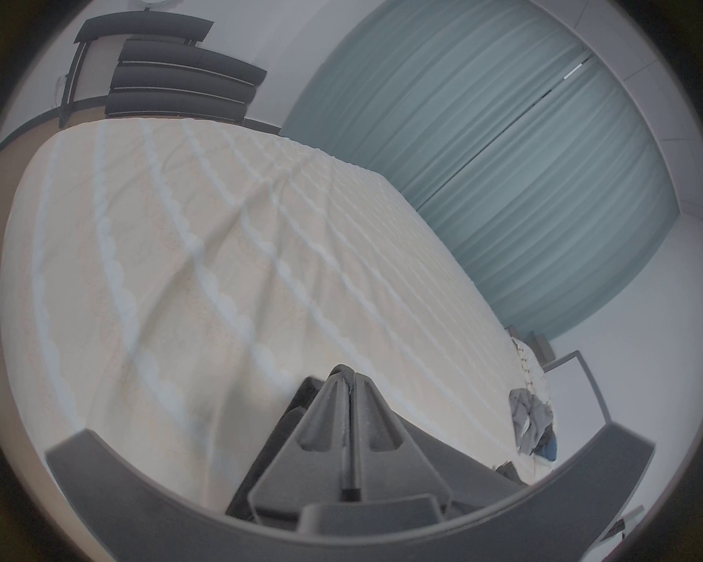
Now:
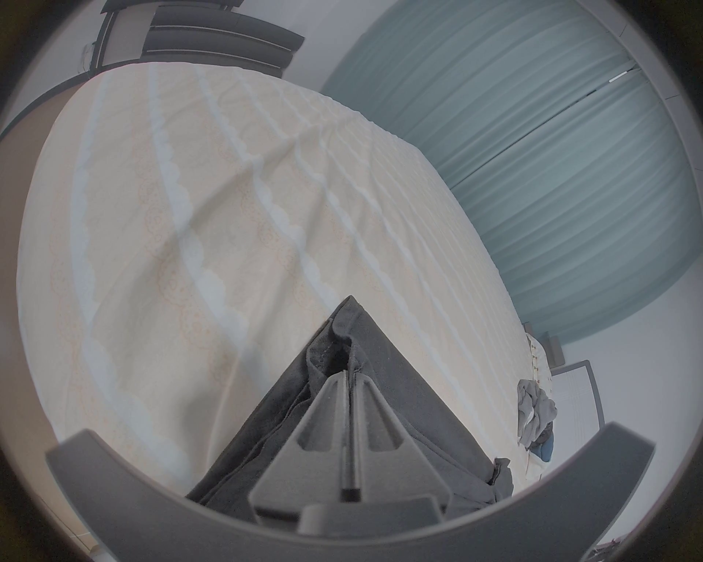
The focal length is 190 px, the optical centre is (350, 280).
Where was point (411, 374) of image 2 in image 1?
hidden
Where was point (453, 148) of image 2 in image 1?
[417, 168]
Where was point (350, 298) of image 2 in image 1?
[308, 379]
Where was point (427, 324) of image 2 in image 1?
[397, 378]
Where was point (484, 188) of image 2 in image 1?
[451, 204]
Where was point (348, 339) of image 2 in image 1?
hidden
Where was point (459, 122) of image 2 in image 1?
[420, 142]
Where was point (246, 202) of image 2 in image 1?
[190, 298]
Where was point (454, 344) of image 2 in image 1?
[430, 387]
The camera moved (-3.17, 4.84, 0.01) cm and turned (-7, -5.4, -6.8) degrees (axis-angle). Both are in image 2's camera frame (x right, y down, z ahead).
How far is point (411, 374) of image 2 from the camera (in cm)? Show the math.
In image 1: hidden, so can't triangulate
Depth ≈ 17.0 cm
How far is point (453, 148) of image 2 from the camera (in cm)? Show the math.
In image 1: (417, 168)
Lens distortion: too large to triangulate
Depth ≈ 111.3 cm
